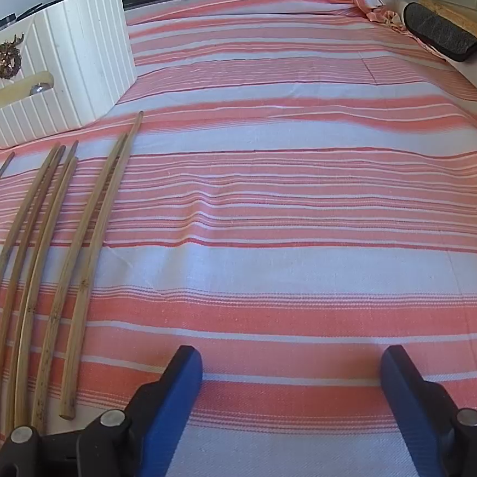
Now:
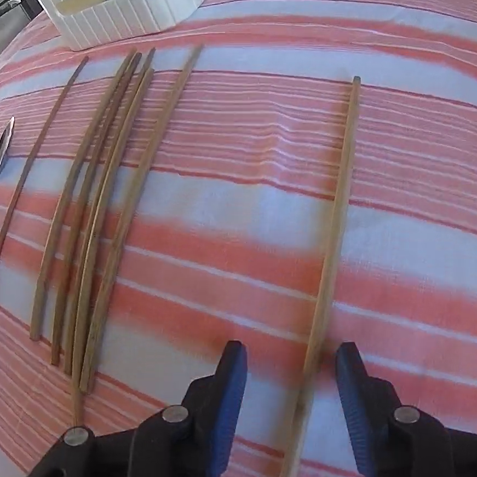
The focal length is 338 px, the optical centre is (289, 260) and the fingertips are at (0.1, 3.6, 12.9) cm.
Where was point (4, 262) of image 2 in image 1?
out of view
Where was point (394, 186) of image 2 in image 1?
[318, 225]
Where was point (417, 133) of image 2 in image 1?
[330, 179]
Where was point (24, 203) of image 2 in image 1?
out of view
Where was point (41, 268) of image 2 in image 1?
out of view
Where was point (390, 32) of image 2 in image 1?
[291, 105]
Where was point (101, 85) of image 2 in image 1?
[27, 176]
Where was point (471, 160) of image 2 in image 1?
[384, 191]
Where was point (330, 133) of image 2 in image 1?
[250, 192]
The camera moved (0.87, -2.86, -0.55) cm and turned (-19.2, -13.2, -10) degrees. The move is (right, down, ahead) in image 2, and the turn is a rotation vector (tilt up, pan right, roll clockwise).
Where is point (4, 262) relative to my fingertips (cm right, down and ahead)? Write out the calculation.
In image 1: out of view, so can't triangulate
Depth ~ 16.5 cm
Right of the camera ~ -19.0 cm
Down from the camera ~ 0.1 cm
From the fingertips = (right, down, depth) - fingertips = (-19.0, 0.1, 16.5) - (0.1, 3.6, 12.9) = (-19.1, -3.5, 3.6) cm
Between the fingers? no
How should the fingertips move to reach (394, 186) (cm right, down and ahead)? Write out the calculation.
In image 1: (318, 225)
Lens distortion: small
With the camera's turn undone = (318, 225) rotated by (19.2, 13.2, 10) degrees = (425, 111)
Shift in y = 111 - 186 = -75 px
Pixels from centre = 111 - 260 = -149 px
Depth = (focal length * move down - pixels from centre * move ahead) / shift = (338 * (-2.86) - (-149) * (-0.55)) / (-75) = (-966.68 - 81.95) / (-75) = -1048.63 / (-75) = 14.0 cm
Right of the camera ~ 4.6 cm
Down from the camera ~ -3.3 cm
From the fingertips = (right, down, depth) - fingertips = (4.6, -3.3, 14.0) - (0.1, 3.6, 12.9) = (4.5, -6.9, 1.1) cm
Between the fingers? no
